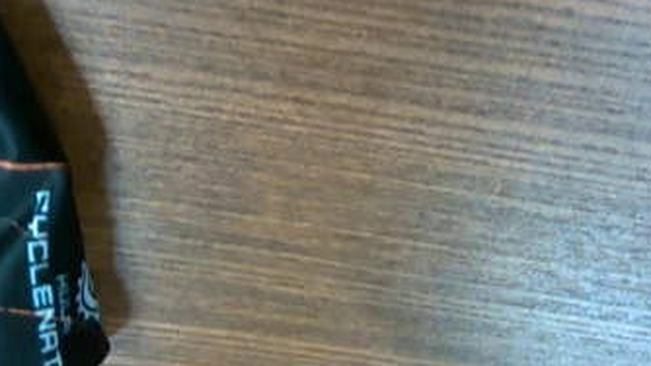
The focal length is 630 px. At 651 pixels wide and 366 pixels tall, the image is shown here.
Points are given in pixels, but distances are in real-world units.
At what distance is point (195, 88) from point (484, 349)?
9.5 centimetres

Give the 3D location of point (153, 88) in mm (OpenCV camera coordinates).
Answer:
(-35, -19, 127)

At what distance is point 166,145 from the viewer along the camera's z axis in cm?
13.3

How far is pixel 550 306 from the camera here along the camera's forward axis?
0.505 feet

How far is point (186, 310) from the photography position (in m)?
0.152

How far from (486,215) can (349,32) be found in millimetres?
51

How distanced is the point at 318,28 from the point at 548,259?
0.075 m

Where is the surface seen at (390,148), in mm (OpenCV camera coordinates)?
(14, -7, 135)

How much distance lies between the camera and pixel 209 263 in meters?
0.146

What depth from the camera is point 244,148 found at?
0.438ft

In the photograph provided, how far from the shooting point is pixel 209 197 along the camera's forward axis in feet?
0.454

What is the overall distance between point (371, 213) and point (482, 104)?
0.033 metres

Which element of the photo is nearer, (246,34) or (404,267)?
(246,34)

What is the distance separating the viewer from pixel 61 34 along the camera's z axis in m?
0.122

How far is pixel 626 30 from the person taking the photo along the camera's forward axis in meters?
0.125

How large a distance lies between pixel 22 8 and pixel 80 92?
0.063 ft

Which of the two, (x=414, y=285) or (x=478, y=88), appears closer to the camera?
(x=478, y=88)

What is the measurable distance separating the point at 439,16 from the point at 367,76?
0.018 metres

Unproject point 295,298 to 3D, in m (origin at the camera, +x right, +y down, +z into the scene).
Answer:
(-0.007, 0.028, 0.151)

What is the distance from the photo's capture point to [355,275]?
0.149 metres

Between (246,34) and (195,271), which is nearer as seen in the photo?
(246,34)
